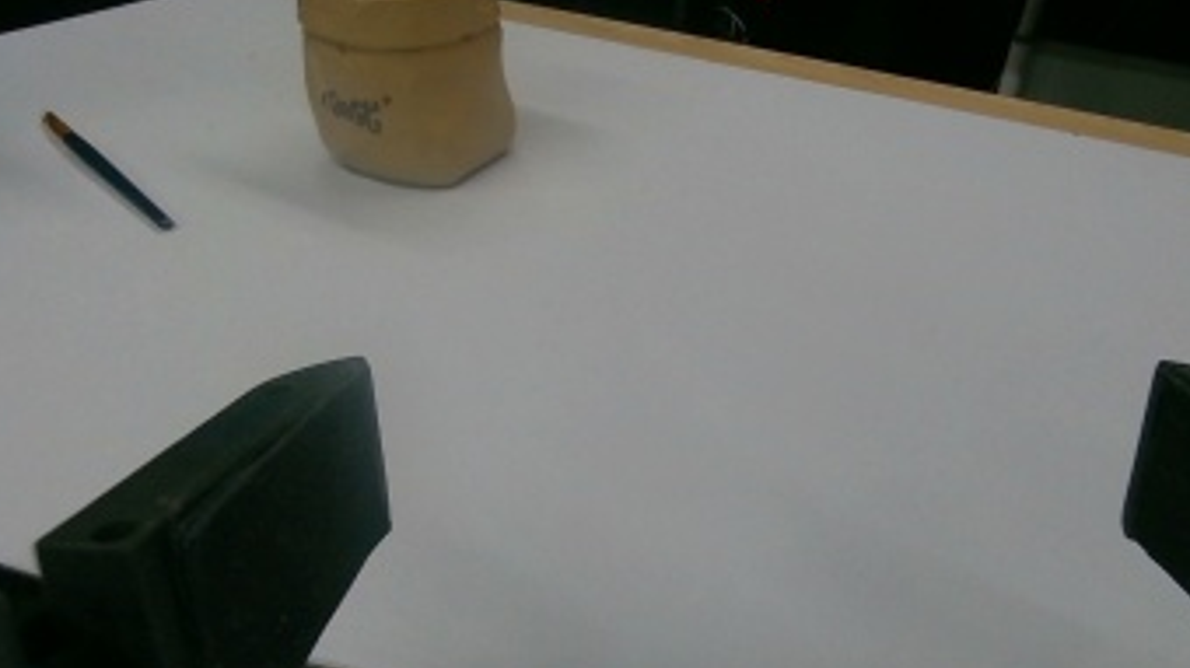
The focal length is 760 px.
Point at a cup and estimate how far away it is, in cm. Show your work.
Position in the image: (407, 68)
Opposite edges: (305, 77), (500, 57)
Size in the image = √((500 - 305)² + (77 - 57)²) = 196 px
Real size ≈ 7.9 cm
Depth = focal length × real size / size in the image = 760 × 7.9 / 196 = 30.6 cm
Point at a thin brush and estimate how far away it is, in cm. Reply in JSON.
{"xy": [106, 173], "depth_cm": 32.2}
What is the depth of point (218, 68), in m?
0.427
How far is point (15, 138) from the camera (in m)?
0.353
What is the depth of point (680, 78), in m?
0.424
